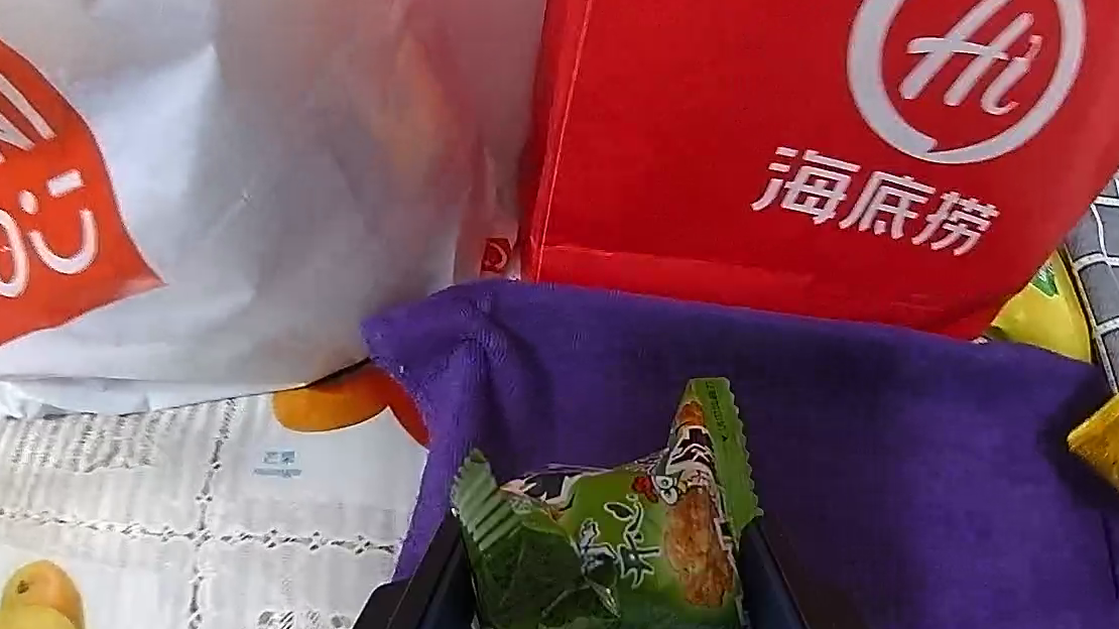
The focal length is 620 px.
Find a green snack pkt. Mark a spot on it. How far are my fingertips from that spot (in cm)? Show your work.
Where the fingertips would meet: pixel (609, 533), depth ≈ 13.1 cm
Green snack pkt: pixel (621, 557), depth ≈ 9.7 cm
Ahead = object depth - fingertip depth = 9.7 - 13.1 = -3.4 cm
Right of the fingertips ≈ 0.2 cm
Down from the fingertips ≈ -0.5 cm
Straight-line distance = sqrt(ahead^2 + right^2 + down^2) = sqrt((-3.4)^2 + 0.2^2 + (-0.5)^2) = 3.4 cm
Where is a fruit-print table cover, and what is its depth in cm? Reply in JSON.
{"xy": [118, 529], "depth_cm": 15.2}
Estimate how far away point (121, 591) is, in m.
0.142
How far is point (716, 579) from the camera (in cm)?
9.9
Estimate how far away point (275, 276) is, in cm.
14.2
